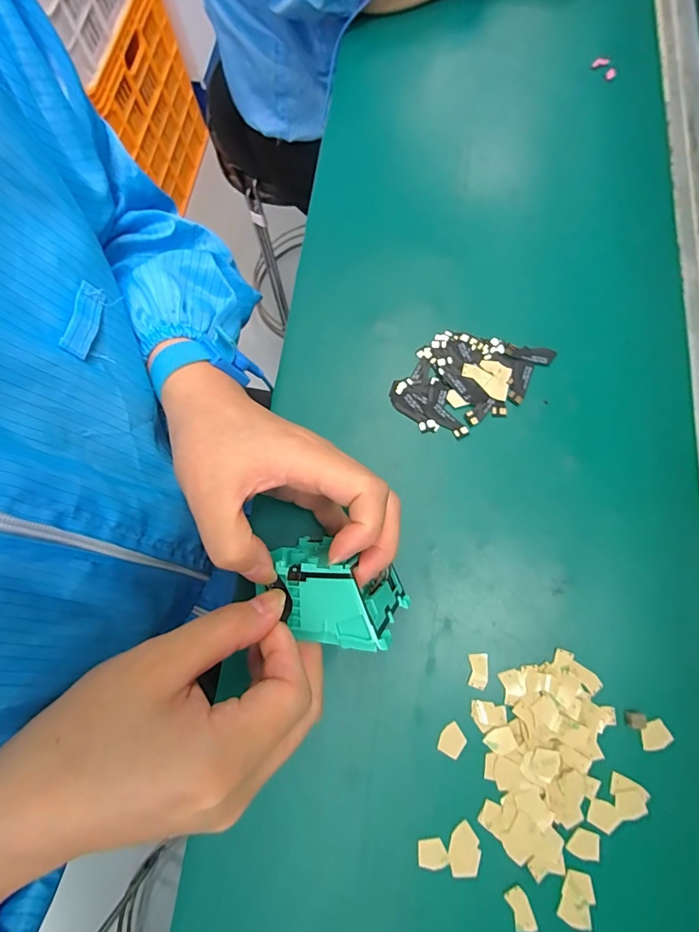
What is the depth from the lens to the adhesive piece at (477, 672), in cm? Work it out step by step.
Opposite edges: (478, 653), (478, 689)
True span across the view ≈ 2.3 cm
Span in the image = 689 − 653 = 36 px
Focal length ≈ 430 px
Distance from the camera = focal length × true span / span in the image = 430 × 2.3 / 36 = 27.5 cm
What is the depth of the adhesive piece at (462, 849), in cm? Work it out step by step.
Opposite edges: (465, 819), (465, 879)
True span across the view ≈ 3.3 cm
Span in the image = 879 − 819 = 60 px
Distance from the camera = focal length × true span / span in the image = 430 × 3.3 / 60 = 23.6 cm
